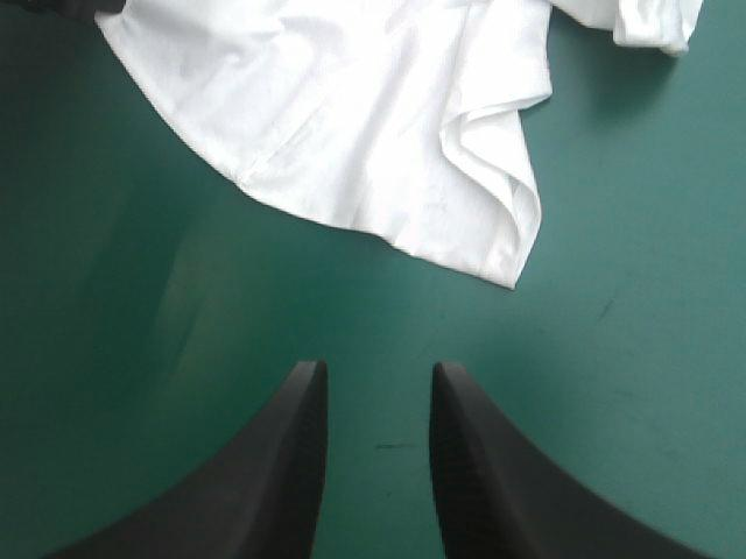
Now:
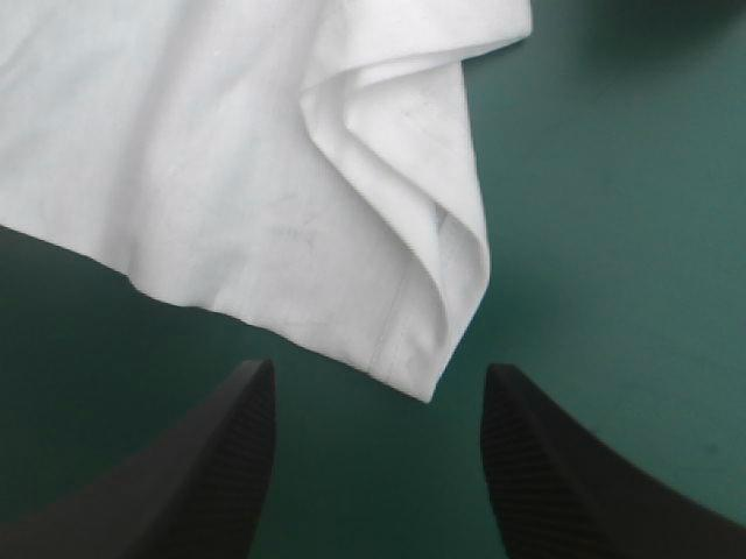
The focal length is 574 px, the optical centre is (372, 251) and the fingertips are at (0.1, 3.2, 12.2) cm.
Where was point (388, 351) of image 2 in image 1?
[489, 260]
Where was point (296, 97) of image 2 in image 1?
[436, 133]
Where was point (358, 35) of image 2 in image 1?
[466, 97]
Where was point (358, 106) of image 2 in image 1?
[467, 132]
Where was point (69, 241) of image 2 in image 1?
[316, 217]
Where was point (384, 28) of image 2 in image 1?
[478, 93]
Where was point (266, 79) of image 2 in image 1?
[420, 130]
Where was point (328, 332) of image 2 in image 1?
[455, 255]
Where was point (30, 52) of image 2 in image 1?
[307, 128]
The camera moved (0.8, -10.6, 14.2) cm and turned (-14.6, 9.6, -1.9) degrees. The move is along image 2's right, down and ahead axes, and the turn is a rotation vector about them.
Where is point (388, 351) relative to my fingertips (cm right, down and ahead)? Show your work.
In image 1: (489, 260)
Lens distortion: small
With the camera's turn undone = (489, 260) rotated by (14.6, -9.6, 1.9) degrees = (395, 114)
Disparity in y = 114 - 351 = -237 px
Pixels from centre = 114 - 251 = -137 px
Depth = (focal length * move down - pixels from centre * move ahead) / disparity = (574 * (-10.6) - (-137) * 14.2) / (-237) = (-6084.4 - (-1945.4)) / (-237) = -4139 / (-237) = 17.5 cm
Right of the camera = (x - centre x) * depth / focal length = (388 - 372) * 17.5 / 574 = 0.5 cm
Down from the camera = (y - centre y) * depth / focal length = (351 - 251) * 17.5 / 574 = 3.0 cm
From the fingertips = (right, down, depth) - fingertips = (0.5, 3.0, 17.5) - (0.1, 3.2, 12.2) = (0.4, -0.2, 5.3) cm
Would the fingertips close on that exact spot? no
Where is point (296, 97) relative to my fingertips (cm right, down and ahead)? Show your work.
In image 1: (436, 133)
Lens distortion: small
With the camera's turn undone = (436, 133) rotated by (14.6, -9.6, 1.9) degrees = (347, -30)
Disparity in y = -30 - 97 = -127 px
Pixels from centre = -30 - 251 = -281 px
Depth = (focal length * move down - pixels from centre * move ahead) / disparity = (574 * (-10.6) - (-281) * 14.2) / (-127) = (-6084.4 - (-3990.2)) / (-127) = -2094.2 / (-127) = 16.5 cm
Right of the camera = (x - centre x) * depth / focal length = (296 - 372) * 16.5 / 574 = -2.2 cm
Down from the camera = (y - centre y) * depth / focal length = (97 - 251) * 16.5 / 574 = -4.4 cm
From the fingertips = (right, down, depth) - fingertips = (-2.2, -4.4, 16.5) - (0.1, 3.2, 12.2) = (-2.3, -7.6, 4.3) cm
Would the fingertips close on that exact spot? no
